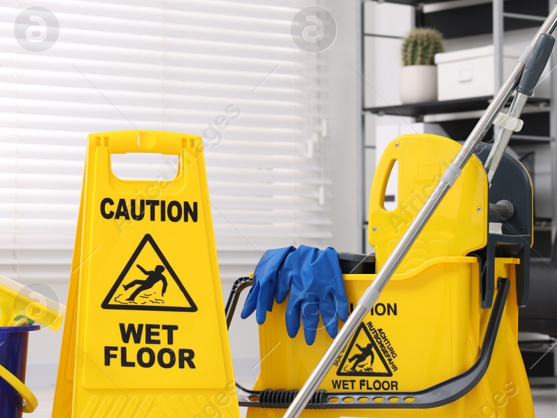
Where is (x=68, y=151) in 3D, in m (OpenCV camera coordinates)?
(-0.69, -0.19, 3.77)

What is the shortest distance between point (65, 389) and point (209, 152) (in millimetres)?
2070

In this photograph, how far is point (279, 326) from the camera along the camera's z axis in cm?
219

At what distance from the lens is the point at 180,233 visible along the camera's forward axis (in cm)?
206

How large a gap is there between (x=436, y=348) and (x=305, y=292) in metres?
0.25

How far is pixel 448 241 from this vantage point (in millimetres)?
2097

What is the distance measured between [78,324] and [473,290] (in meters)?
0.70

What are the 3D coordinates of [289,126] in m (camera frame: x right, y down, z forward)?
(0.04, -0.31, 4.31)

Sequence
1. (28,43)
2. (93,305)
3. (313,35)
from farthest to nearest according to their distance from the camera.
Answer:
(313,35), (28,43), (93,305)

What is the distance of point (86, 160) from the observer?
2.04 metres

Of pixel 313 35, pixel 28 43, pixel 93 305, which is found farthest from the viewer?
pixel 313 35

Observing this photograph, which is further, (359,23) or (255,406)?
(359,23)

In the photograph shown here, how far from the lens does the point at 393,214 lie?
214 cm

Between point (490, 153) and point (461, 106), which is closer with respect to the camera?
point (490, 153)

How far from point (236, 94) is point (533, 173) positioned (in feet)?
3.52

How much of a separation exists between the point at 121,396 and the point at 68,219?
6.14 feet

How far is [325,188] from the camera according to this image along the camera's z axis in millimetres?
4420

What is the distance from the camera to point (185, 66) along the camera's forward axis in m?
4.08

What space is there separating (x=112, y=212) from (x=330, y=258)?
0.40 m

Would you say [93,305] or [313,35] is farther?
[313,35]

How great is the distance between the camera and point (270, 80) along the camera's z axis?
4278 mm

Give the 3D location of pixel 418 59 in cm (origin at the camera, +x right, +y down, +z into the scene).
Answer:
(47, -50, 390)

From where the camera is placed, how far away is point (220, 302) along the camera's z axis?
207 cm
